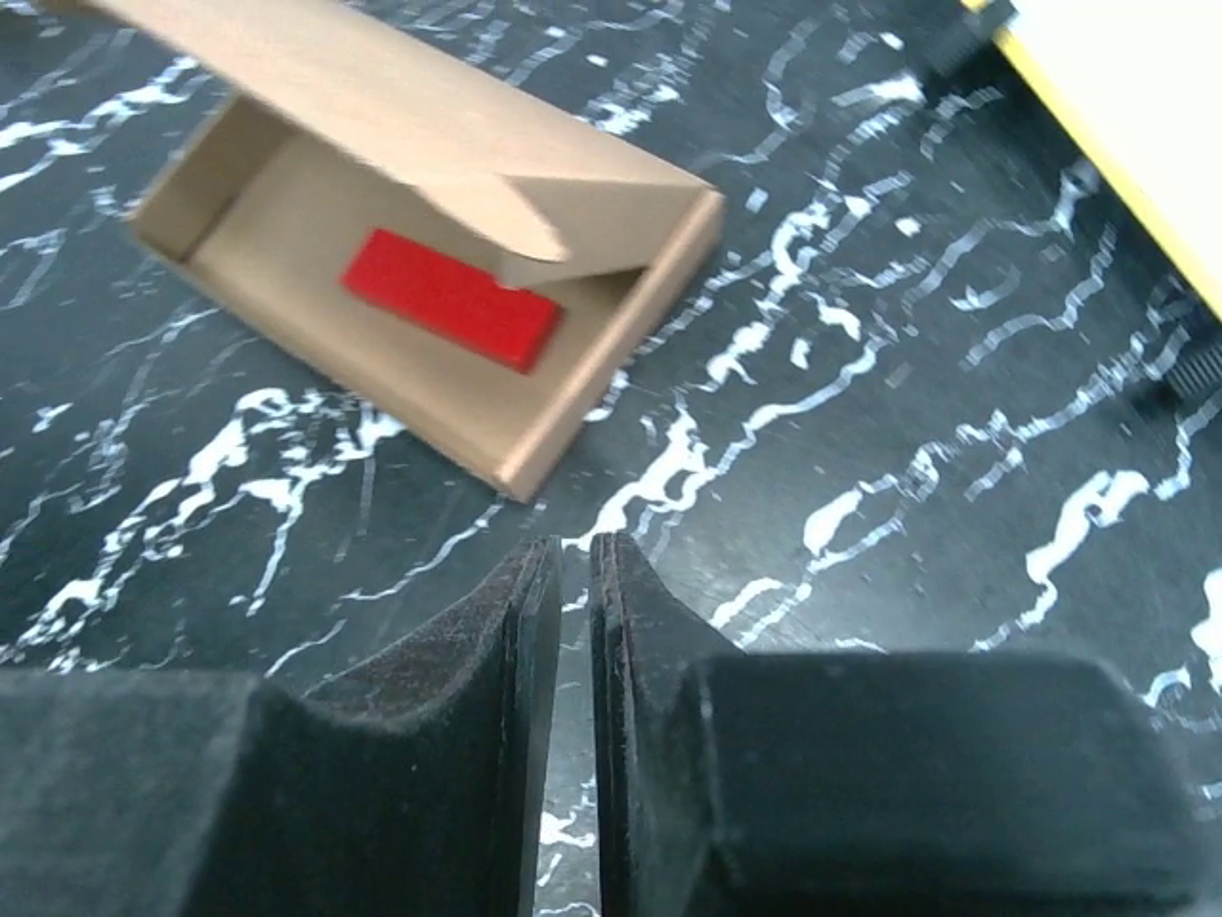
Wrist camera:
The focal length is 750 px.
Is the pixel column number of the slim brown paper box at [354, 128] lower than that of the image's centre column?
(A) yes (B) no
(A) yes
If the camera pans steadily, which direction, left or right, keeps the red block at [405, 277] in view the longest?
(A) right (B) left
(B) left
